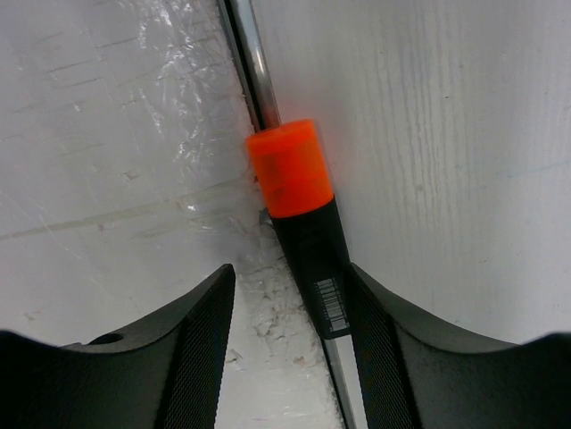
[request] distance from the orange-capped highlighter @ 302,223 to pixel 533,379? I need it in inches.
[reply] They're about 4.0in apart.
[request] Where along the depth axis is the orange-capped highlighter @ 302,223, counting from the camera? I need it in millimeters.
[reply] The orange-capped highlighter @ 302,223 sits about 135mm away.
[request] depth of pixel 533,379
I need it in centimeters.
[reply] It's 3.8cm away.
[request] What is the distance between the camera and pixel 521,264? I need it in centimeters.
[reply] Maybe 15.9cm.
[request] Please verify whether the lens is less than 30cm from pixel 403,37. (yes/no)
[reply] Yes.
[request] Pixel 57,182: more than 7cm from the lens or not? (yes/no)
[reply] Yes.
